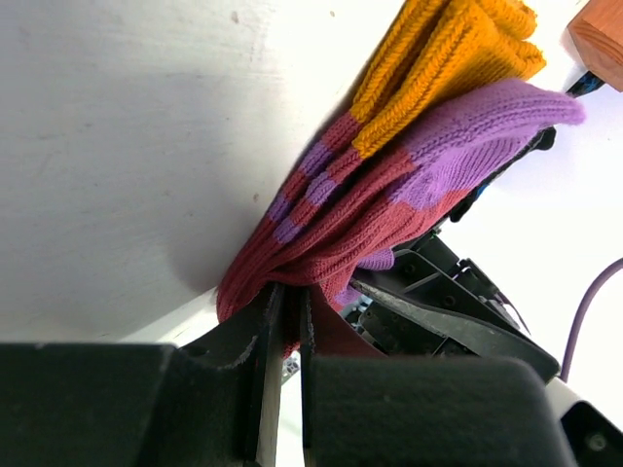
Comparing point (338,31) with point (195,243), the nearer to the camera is point (338,31).
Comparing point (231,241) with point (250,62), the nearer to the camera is point (250,62).
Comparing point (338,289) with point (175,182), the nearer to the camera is point (175,182).
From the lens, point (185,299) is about 13 centimeters away.
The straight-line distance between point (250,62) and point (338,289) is 11 centimeters.
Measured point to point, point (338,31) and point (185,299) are 10 centimeters apart.
